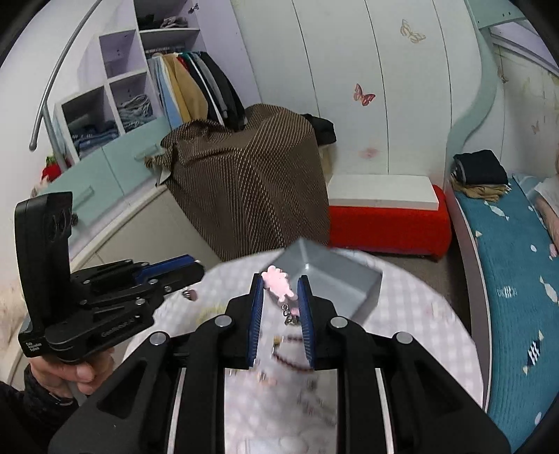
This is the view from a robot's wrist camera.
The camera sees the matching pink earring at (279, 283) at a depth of 5.1 in.
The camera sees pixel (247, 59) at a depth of 38.8 in.
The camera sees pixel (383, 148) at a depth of 43.3 in.
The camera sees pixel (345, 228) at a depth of 44.7 in.
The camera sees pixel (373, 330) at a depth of 9.6 in.
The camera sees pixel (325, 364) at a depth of 2.5 in.
